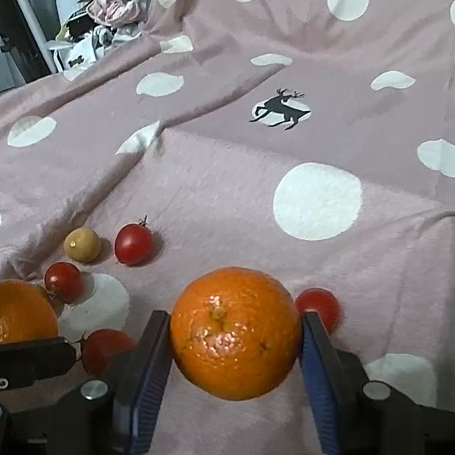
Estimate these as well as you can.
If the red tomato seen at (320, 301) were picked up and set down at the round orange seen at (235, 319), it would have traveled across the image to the left.
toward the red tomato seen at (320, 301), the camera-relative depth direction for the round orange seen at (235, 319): farther
